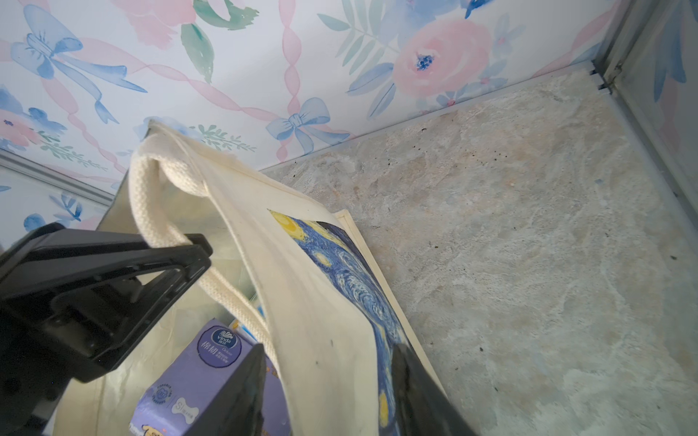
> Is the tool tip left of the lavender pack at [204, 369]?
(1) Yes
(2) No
2
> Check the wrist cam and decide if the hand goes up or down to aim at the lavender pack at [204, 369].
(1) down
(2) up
1
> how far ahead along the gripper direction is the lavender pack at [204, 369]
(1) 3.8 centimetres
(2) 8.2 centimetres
2
